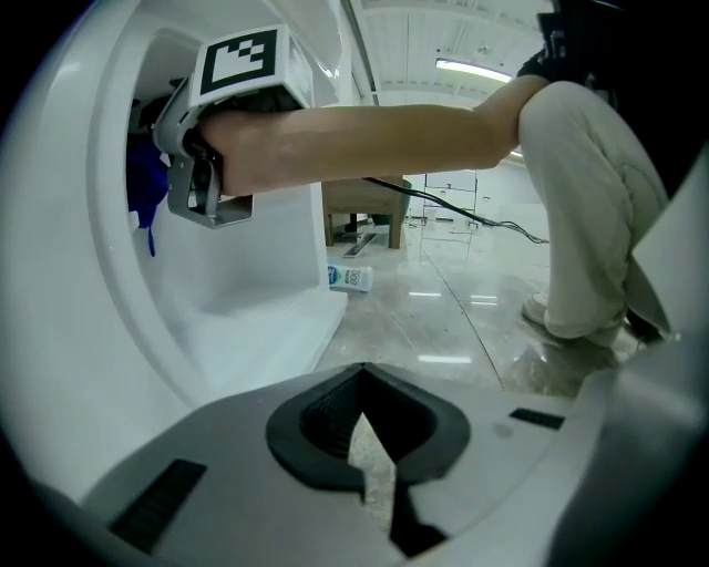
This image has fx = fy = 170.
How far away does the spot at (347, 351) sit from the point where this was shot?
From the lens, the spot at (347, 351) is about 0.258 metres away.
Is it the case that the spot at (211, 357) lies farther from the camera than the spot at (285, 291)?
no
What's the z-distance of the spot at (355, 298) from the camera?
From where the picture was taken, the spot at (355, 298) is about 0.417 metres away.
Range to the spot at (391, 285)?
The distance from the camera to the spot at (391, 285) is 0.484 metres.
What's the depth to the spot at (261, 322)?
In camera coordinates, the spot at (261, 322) has a depth of 0.200 metres.
